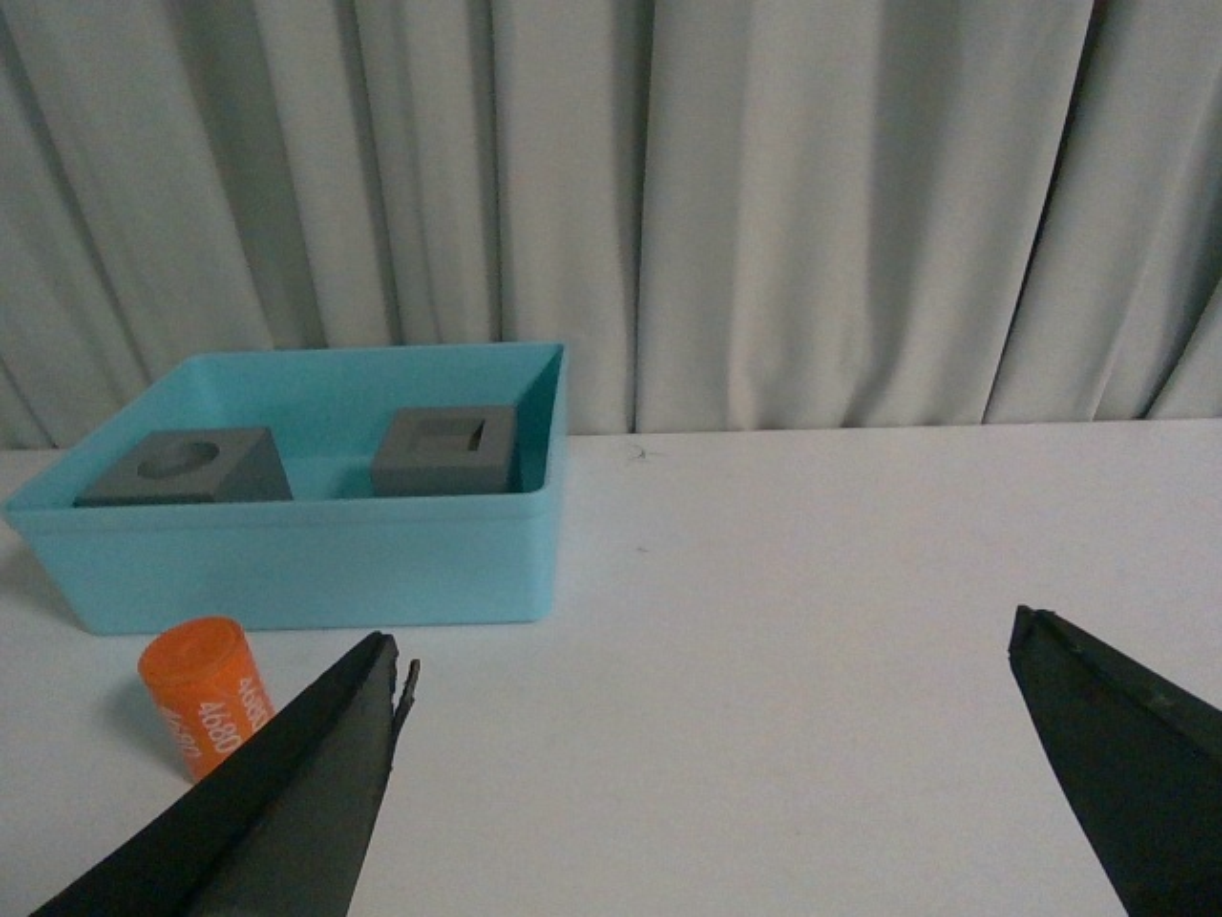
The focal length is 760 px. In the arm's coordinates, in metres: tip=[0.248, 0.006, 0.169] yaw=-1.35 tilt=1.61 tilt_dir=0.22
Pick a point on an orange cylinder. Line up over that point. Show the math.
Orange cylinder: pixel (197, 669)
Spot straight below the gripper: below the image
Gap right in the image ≈ -0.204 m
Gap up in the image ≈ 0.186 m
Image right, in the arm's axes = (cos(yaw), sin(yaw)) = (cos(-1.35), sin(-1.35)) = (0.219, -0.976)
Image up, in the arm's axes = (-sin(yaw), cos(yaw)) = (0.976, 0.219)
Move = gap right · image right + gap up · image up = -0.204 · (0.219, -0.976) + 0.186 · (0.976, 0.219) = (0.137, 0.240) m
Goal = tip + move = (0.248, 0.006) + (0.137, 0.240) = (0.385, 0.246) m
Length of the move = √(0.137² + 0.240²) = 0.276 m
Lined up already (within 0.02 m)? 0.276 ≥ 0.02, so no
